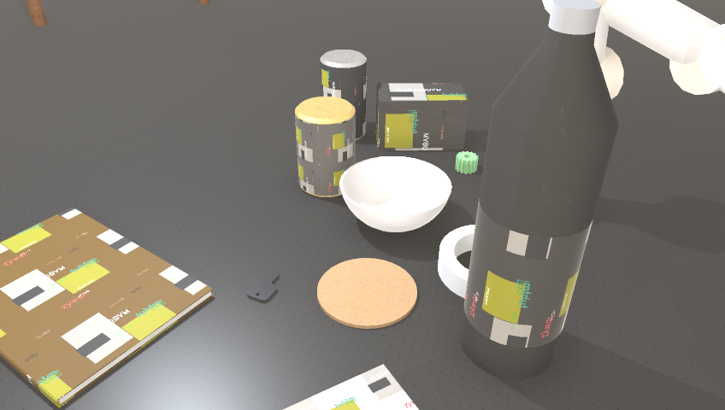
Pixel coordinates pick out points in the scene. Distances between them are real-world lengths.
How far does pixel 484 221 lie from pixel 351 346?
0.18 meters

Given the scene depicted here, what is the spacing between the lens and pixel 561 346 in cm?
55.2

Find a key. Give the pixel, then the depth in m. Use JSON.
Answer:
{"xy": [263, 289], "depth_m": 0.608}

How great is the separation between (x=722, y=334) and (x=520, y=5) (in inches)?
44.88

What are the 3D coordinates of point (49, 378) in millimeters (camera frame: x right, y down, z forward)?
(-265, 147, 503)

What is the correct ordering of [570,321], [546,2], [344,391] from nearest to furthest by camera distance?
[344,391] → [570,321] → [546,2]

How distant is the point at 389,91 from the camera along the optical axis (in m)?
0.84

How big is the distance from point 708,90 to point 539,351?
0.33 m

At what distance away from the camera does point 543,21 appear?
4.589ft

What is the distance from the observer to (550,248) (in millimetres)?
438

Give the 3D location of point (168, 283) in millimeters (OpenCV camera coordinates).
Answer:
(-197, 80, 605)

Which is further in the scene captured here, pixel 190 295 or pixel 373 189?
pixel 373 189

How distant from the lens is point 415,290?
0.61 meters

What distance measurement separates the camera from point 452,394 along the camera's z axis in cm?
50.5

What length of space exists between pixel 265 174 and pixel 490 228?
42.1 centimetres

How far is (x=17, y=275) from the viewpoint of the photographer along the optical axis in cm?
61.3

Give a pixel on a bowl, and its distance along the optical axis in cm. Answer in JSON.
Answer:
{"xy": [395, 192], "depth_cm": 75.1}

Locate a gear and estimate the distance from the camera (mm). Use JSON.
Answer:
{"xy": [466, 162], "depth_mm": 802}

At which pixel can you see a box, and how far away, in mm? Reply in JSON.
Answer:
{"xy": [421, 116], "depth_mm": 834}

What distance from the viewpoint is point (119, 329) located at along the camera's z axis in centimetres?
55.1

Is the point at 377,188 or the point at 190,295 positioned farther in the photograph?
the point at 377,188
